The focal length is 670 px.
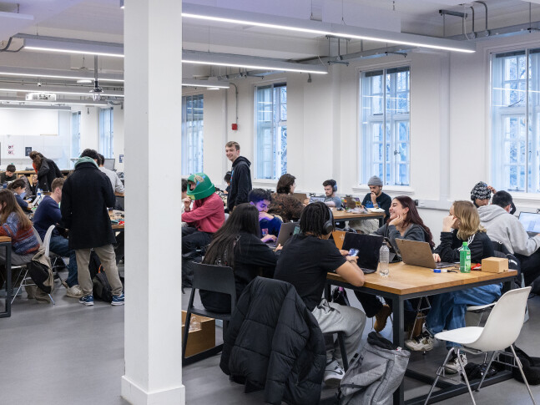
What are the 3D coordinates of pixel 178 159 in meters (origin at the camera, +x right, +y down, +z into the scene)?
(-0.52, -0.24, 3.77)

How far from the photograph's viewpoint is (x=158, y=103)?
3639 mm

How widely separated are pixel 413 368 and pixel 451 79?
6.43m

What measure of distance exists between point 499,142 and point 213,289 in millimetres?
6540

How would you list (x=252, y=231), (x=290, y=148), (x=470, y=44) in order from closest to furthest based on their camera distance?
(x=252, y=231) < (x=470, y=44) < (x=290, y=148)

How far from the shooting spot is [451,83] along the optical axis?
999 centimetres

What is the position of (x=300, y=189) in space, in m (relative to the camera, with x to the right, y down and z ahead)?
(0.57, -0.23, 12.50)

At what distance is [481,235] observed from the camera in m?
4.79

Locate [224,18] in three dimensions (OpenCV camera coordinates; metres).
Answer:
(-0.47, -1.87, 6.83)

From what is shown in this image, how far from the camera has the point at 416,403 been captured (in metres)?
3.80

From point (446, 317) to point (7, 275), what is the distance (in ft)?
12.5

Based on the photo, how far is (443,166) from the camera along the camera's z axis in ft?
33.2

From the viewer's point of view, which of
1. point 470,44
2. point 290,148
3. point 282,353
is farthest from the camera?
point 290,148

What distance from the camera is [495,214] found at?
577cm

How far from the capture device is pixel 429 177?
10343 millimetres

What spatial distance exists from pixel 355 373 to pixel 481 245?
1.61 m

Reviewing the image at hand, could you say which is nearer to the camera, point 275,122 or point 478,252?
point 478,252

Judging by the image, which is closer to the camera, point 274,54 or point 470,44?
point 470,44

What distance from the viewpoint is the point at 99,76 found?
1218cm

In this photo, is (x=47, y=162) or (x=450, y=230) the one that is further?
(x=47, y=162)

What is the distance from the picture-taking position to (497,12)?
9201mm

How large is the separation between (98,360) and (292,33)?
7629 mm

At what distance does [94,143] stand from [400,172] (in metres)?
12.6
